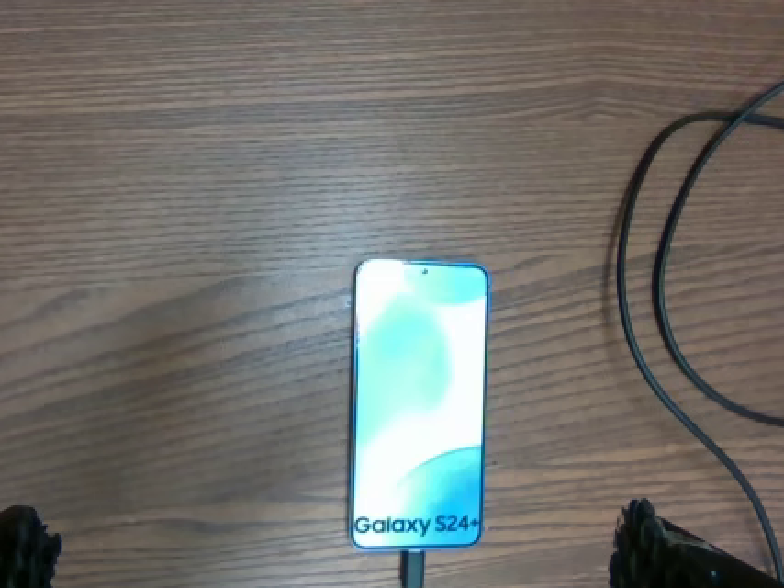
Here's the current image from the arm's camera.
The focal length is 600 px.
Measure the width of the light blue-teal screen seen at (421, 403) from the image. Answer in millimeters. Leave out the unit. 72
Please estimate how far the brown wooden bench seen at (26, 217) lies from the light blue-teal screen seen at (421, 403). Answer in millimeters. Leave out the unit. 229
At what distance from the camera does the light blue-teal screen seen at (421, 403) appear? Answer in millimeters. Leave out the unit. 329
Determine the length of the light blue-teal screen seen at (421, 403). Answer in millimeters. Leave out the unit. 156
